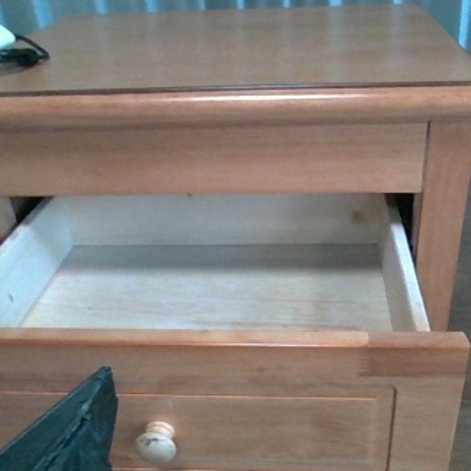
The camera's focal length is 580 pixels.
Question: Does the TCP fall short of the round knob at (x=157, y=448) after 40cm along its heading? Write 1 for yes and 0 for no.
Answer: 0

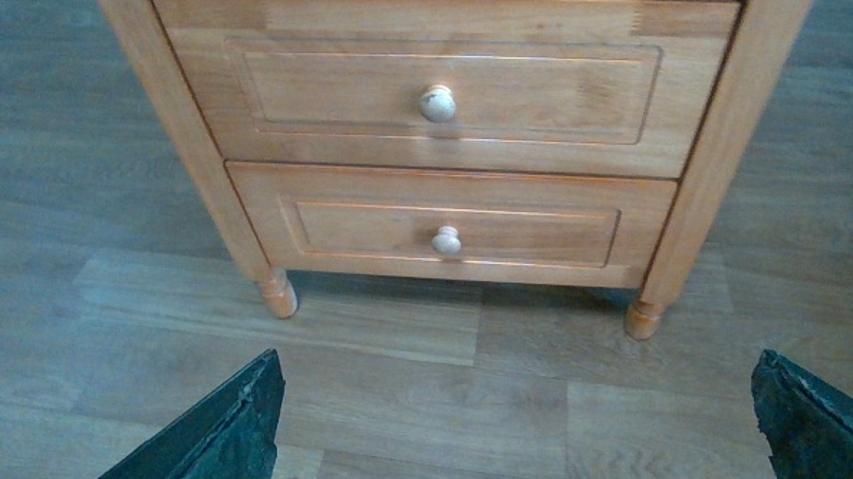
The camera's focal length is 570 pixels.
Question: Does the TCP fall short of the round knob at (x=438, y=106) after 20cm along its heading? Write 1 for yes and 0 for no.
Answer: 1

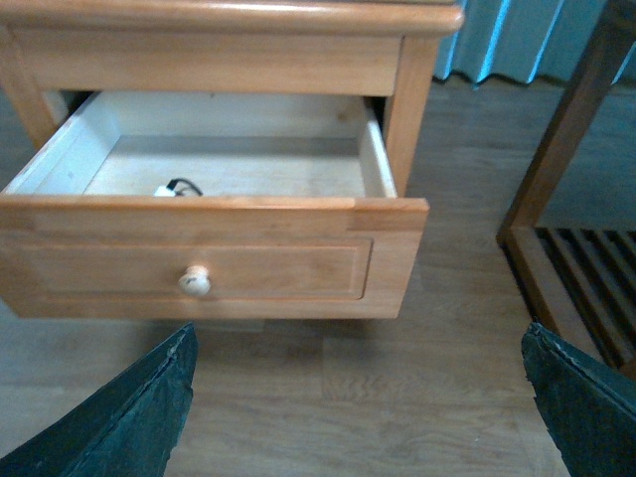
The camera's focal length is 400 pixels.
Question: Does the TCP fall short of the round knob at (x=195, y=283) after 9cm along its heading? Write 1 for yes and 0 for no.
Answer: 1

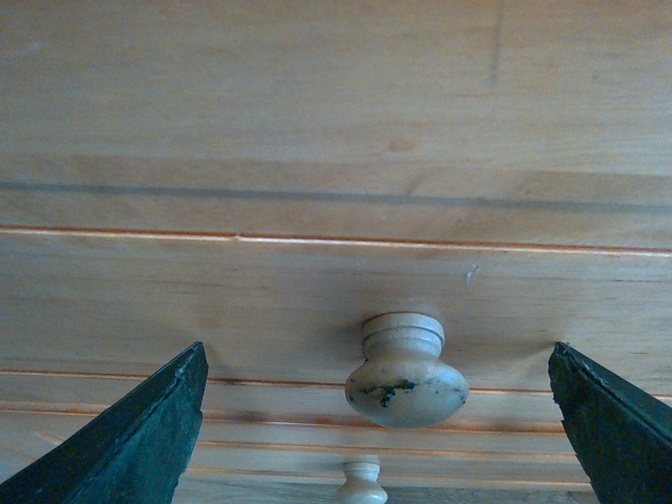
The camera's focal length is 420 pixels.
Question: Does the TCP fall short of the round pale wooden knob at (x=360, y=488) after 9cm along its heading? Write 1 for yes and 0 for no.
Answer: 0

